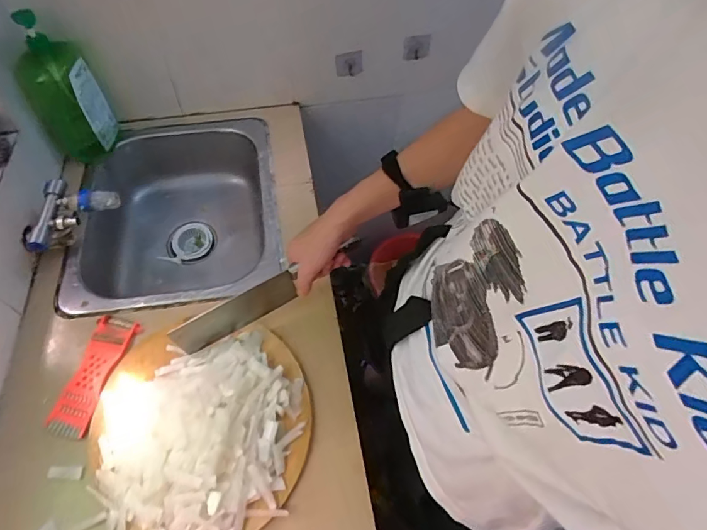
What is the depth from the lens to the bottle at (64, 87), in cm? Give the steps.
Edges: (15, 11), (100, 156)
Real size parallel to the image plane ≈ 30.9 cm
Size in the image = sqrt((100 - 15)^2 + (156 - 11)^2) = 168 px
Focal length ≈ 440 px
Depth = focal length * real size / size in the image = 440 * 30.9 / 168 = 80.9 cm
